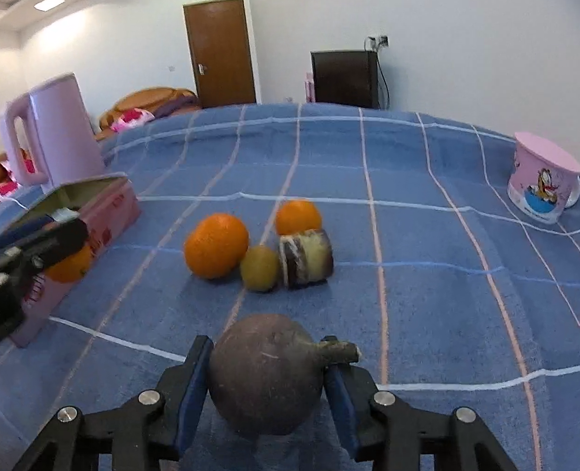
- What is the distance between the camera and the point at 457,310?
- 153 millimetres
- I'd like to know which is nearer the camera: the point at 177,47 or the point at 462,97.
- the point at 462,97
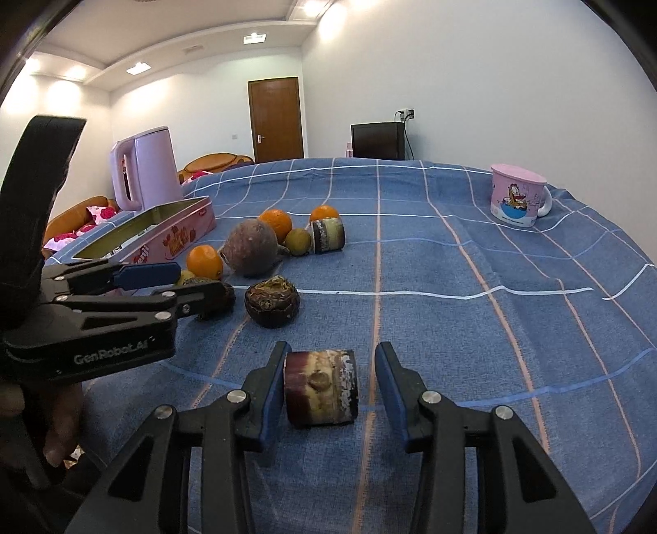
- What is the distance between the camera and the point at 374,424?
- 100 millimetres
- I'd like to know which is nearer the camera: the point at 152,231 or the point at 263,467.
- the point at 263,467
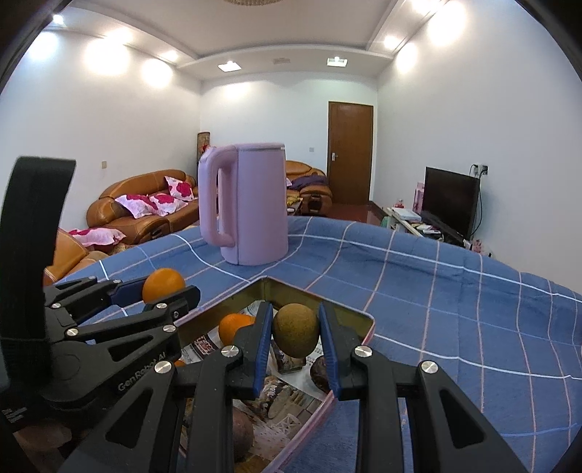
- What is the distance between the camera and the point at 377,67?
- 2749 millimetres
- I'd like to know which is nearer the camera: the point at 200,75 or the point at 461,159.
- the point at 461,159
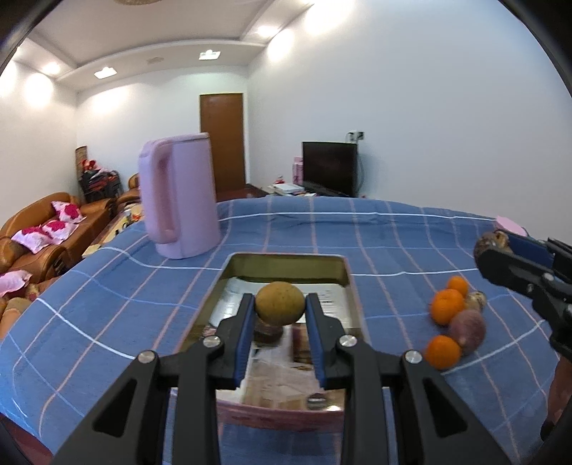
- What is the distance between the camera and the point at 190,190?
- 334 millimetres
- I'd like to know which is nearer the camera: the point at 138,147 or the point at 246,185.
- the point at 138,147
